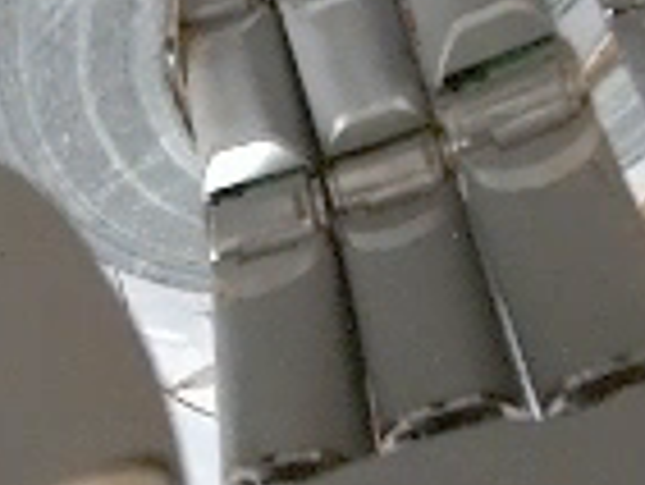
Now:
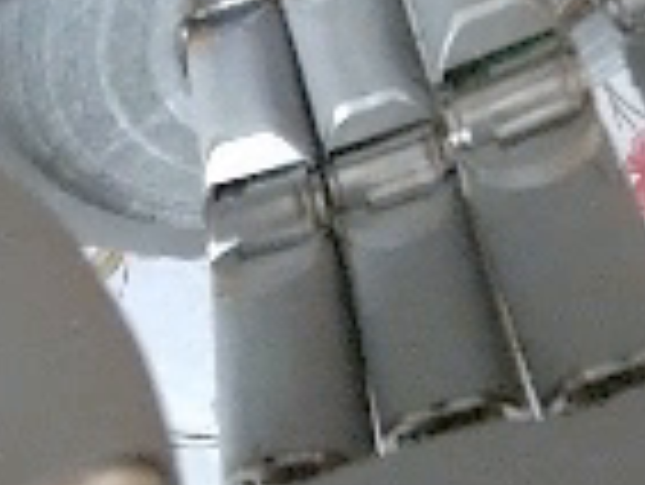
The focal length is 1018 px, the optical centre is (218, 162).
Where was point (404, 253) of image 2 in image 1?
moved
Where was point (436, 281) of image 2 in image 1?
moved
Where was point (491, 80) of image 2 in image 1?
moved
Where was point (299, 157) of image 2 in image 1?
moved
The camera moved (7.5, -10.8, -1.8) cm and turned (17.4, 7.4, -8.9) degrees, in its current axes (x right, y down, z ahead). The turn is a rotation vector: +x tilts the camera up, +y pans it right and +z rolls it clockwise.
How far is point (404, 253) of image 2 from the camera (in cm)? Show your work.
In image 1: it moved, so can't triangulate
Depth ~ 10.7 cm
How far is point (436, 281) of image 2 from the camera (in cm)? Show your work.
In image 1: it moved, so can't triangulate
Depth ~ 10.5 cm
